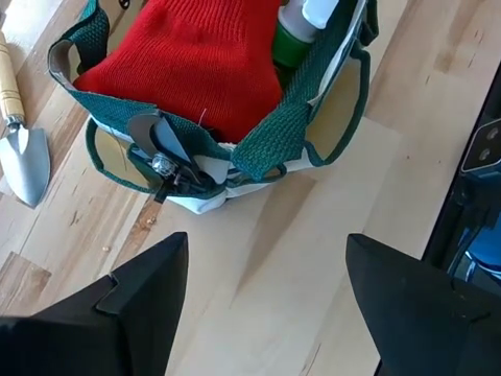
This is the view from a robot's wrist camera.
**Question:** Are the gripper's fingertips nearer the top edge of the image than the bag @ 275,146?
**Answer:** no

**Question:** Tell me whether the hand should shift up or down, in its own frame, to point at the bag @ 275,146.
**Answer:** up

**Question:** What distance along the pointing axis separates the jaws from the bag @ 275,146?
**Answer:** 0.033 meters

